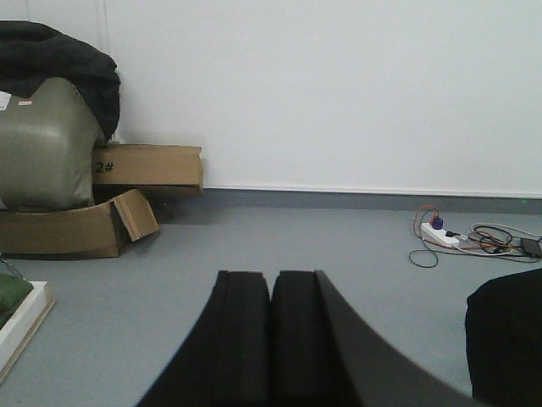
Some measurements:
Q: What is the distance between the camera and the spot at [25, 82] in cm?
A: 179
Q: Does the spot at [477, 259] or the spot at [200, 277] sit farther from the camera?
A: spot at [477, 259]
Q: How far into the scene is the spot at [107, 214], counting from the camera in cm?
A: 177
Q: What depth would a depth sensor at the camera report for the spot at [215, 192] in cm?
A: 236
